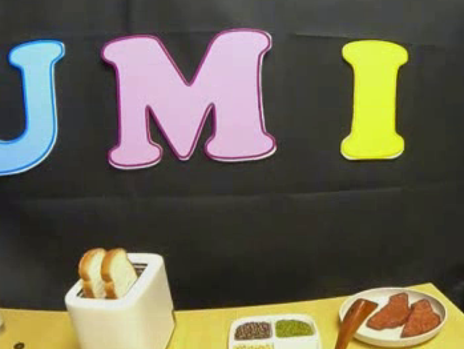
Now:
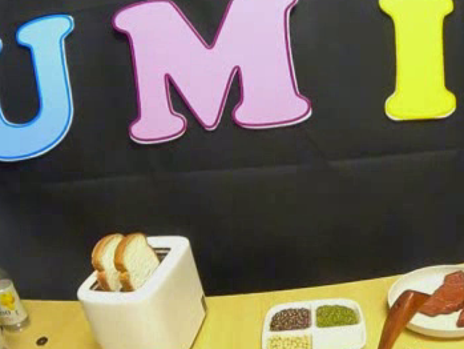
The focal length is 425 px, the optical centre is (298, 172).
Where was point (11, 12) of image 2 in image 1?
[5, 32]
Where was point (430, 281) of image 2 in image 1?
[376, 300]
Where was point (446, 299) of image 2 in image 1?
[390, 315]
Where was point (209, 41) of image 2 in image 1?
[189, 79]
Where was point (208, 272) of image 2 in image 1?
[176, 288]
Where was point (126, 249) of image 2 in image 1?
[111, 262]
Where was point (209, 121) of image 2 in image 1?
[183, 152]
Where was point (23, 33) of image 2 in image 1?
[15, 55]
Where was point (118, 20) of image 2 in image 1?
[107, 52]
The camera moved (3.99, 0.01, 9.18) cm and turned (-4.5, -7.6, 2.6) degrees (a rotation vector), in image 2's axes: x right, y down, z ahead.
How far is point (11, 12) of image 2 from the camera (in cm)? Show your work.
Same point in image 1: (5, 32)
Lens distortion: too large to triangulate
Estimated depth ≈ 64.1 cm
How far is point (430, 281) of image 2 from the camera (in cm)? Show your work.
Same point in image 1: (376, 300)
Lens distortion: too large to triangulate
Estimated depth ≈ 70.9 cm
